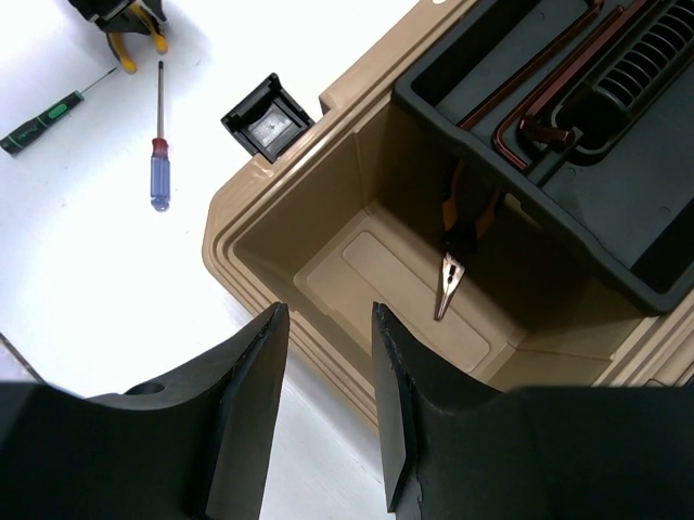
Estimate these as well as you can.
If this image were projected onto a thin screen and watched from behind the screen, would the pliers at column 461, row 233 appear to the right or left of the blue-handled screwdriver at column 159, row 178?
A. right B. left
B
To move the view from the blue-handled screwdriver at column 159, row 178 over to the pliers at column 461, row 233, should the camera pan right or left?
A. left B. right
B
